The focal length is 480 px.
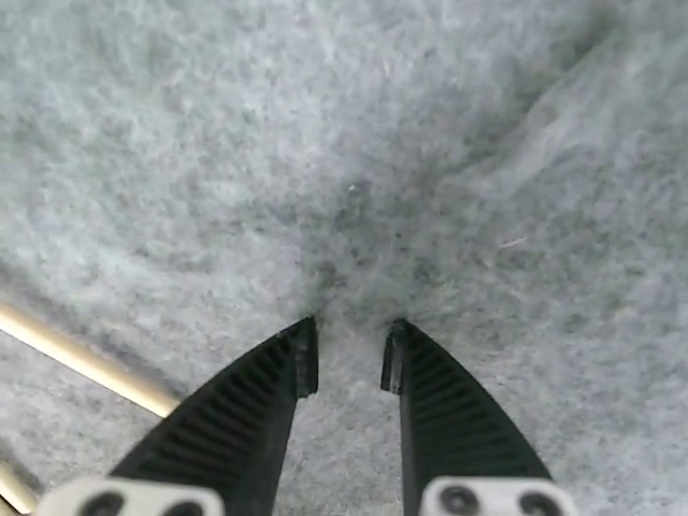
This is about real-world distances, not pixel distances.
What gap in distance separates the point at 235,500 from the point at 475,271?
0.066 m

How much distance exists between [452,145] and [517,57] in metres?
0.019

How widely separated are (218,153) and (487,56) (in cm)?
5.5

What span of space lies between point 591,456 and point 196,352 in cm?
11.3

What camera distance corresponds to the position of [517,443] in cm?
8.7

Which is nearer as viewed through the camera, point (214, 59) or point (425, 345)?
point (214, 59)

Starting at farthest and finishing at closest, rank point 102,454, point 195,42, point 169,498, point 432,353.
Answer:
point 102,454
point 432,353
point 195,42
point 169,498

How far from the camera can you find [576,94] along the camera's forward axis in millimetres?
90

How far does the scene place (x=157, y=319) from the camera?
0.389 ft

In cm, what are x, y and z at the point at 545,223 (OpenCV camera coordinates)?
(4.0, -0.7, 10.3)

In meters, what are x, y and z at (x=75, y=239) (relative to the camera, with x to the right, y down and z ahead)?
(-0.062, -0.004, 0.108)

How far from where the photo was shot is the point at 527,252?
0.106 metres

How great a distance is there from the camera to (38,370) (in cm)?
12.9

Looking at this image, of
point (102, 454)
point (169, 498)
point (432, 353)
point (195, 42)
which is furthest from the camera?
point (102, 454)

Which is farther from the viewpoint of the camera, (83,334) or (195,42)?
(83,334)

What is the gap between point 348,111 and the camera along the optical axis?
94mm

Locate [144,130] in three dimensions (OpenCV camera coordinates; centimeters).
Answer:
(-4.2, -2.5, 9.7)

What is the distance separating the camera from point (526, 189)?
0.099 meters

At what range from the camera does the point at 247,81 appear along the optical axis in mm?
92

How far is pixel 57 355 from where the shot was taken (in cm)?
12.1

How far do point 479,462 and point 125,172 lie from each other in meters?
0.089

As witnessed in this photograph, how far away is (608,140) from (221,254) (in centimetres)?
8.3
